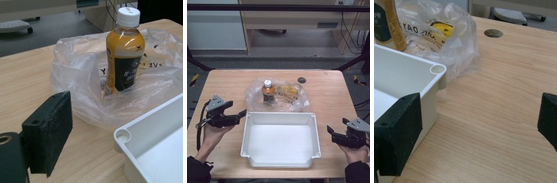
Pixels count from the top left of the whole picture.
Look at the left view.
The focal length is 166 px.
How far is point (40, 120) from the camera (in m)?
0.067
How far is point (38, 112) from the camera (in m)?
0.073
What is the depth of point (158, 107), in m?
0.214
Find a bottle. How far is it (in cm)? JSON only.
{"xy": [124, 53], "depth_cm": 22.8}
